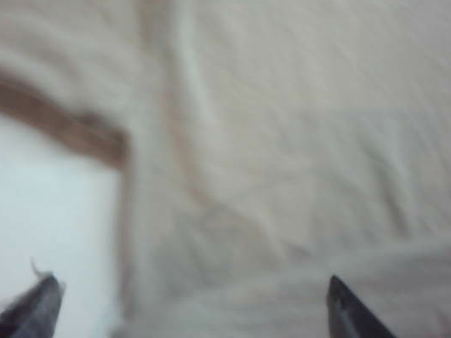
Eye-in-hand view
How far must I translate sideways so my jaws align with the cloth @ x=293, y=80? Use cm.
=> Right by 4.5cm
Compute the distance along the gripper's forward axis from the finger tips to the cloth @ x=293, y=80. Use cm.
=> About 14.3cm
